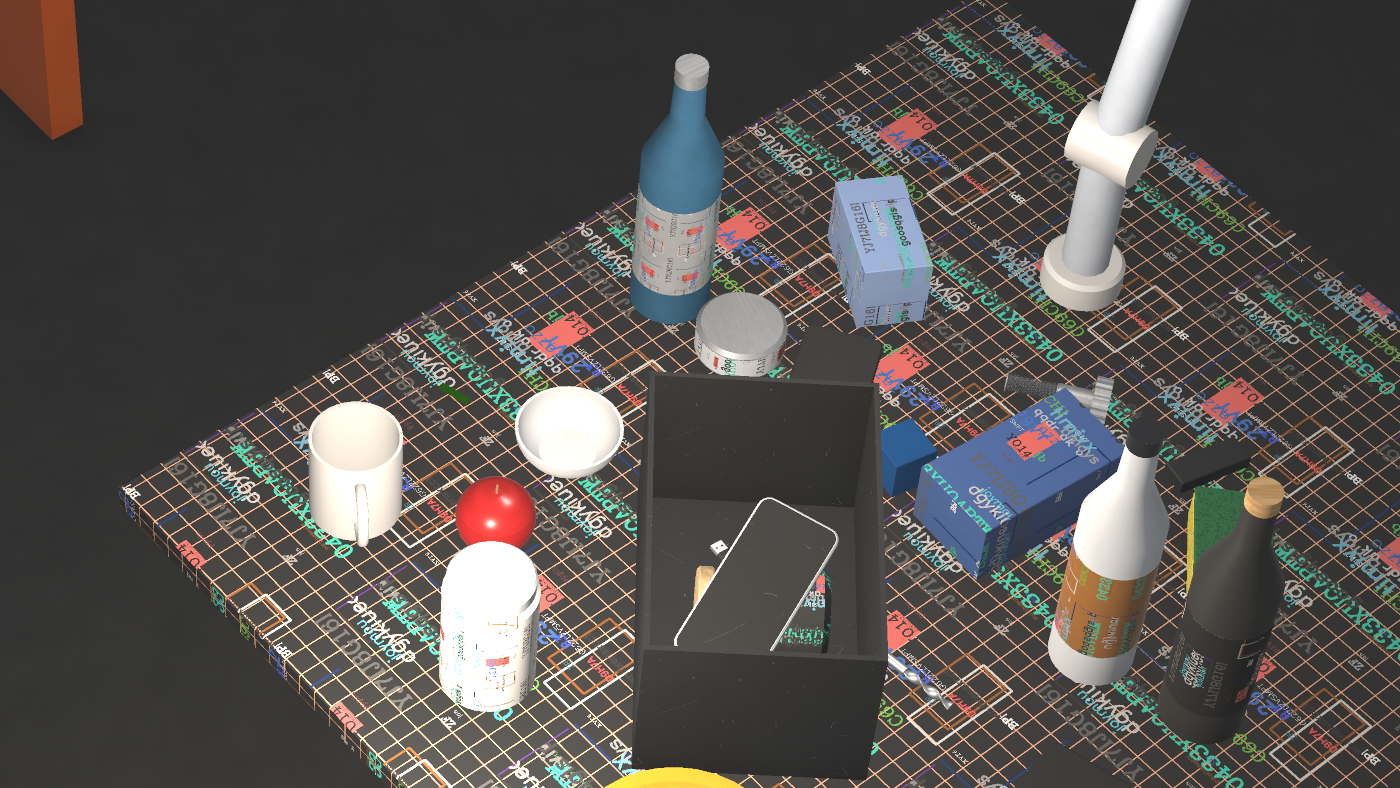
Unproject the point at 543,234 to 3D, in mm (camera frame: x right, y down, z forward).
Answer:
(-185, -189, 4395)

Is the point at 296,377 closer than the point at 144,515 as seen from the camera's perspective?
No

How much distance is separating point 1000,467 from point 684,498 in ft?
0.935

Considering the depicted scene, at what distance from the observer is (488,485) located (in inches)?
128.06

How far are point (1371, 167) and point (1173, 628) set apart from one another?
143.2cm

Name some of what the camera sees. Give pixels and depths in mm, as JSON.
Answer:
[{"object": "mug", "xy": [355, 471], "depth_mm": 3215}, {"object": "can", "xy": [740, 334], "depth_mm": 3429}]

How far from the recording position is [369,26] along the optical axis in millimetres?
4603

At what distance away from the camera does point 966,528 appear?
3280 millimetres

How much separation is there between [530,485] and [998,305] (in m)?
0.502

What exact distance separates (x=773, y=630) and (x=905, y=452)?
10.69 inches

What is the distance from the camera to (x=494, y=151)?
176.31 inches

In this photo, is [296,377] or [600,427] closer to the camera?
[600,427]

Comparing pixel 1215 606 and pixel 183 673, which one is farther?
pixel 183 673

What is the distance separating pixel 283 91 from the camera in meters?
4.518

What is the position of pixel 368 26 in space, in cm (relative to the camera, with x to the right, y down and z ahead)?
(-41.1, -45.6, 460.2)

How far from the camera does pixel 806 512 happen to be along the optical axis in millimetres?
3338

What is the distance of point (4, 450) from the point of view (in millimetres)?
4122

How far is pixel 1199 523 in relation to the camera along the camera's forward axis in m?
3.314
